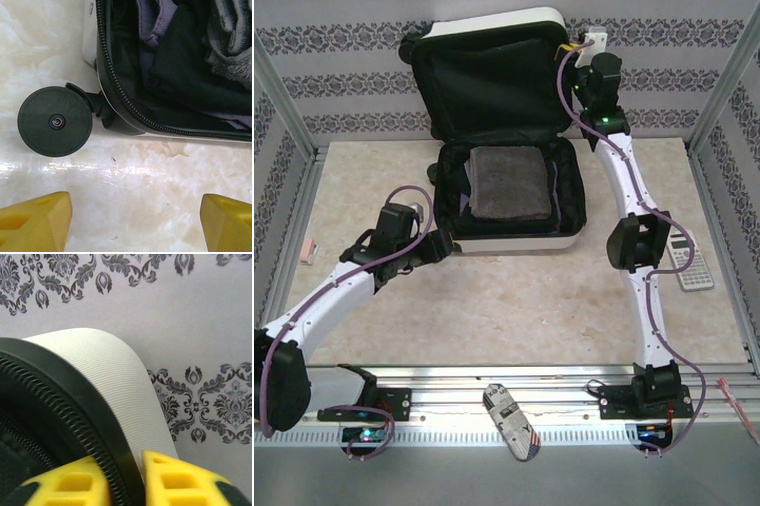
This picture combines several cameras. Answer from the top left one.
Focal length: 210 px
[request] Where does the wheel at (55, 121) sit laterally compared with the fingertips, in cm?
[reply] Roughly 6.5 centimetres left for the wheel at (55, 121).
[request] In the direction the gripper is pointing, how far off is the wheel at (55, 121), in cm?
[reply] Around 8.0 centimetres to go.
